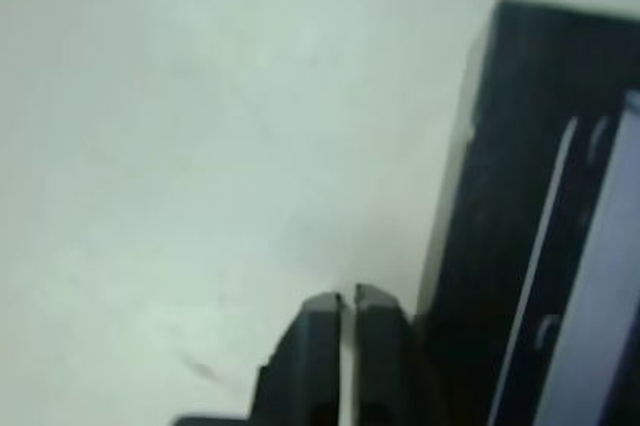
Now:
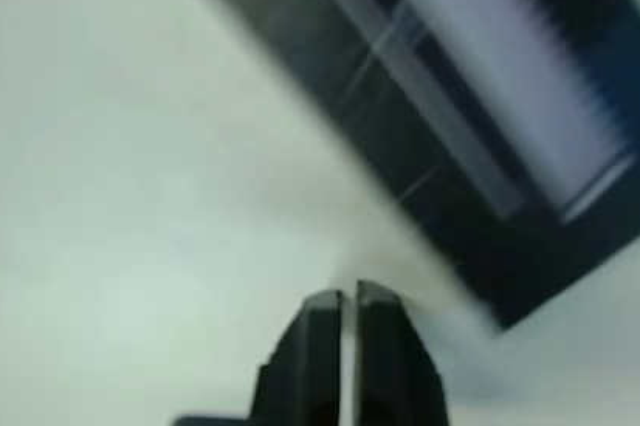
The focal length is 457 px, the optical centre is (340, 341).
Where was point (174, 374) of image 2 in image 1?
out of view
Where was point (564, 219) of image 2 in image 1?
moved
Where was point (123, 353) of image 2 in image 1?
out of view
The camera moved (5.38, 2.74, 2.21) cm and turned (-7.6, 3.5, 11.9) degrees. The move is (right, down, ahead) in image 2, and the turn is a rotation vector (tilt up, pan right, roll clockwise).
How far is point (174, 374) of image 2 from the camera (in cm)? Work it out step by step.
Same point in image 1: out of view, so can't triangulate
Depth: about 12.4 cm
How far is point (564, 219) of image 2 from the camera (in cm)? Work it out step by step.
Same point in image 1: it moved, so can't triangulate
Depth: about 11.0 cm
